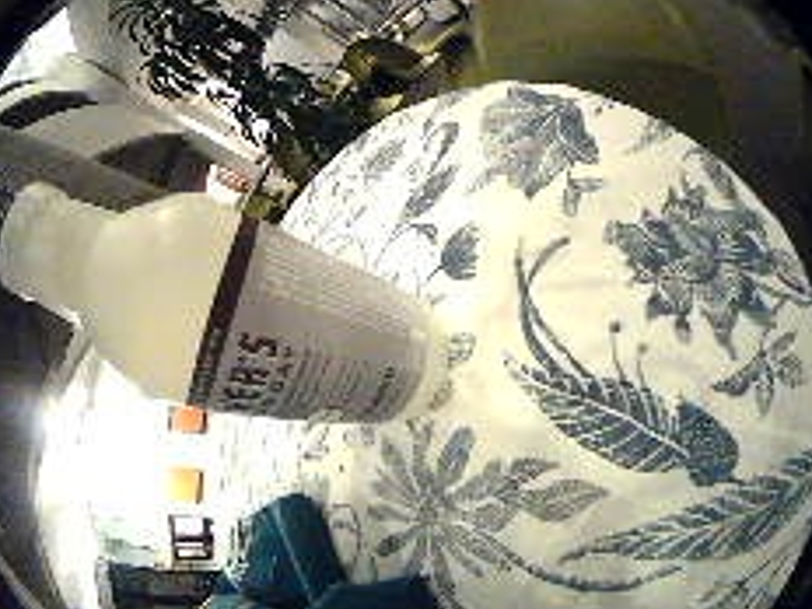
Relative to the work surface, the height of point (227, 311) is 4.3 inches.
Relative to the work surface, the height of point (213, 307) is 4.5 inches.
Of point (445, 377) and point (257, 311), point (257, 311) is higher.
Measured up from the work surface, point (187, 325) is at 4.7 inches.
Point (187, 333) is 4.7 inches above the work surface.
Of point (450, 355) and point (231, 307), point (450, 355) is lower.
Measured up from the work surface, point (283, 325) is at 3.6 inches.
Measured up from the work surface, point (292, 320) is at 3.5 inches.
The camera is 4.8 inches above the work surface.
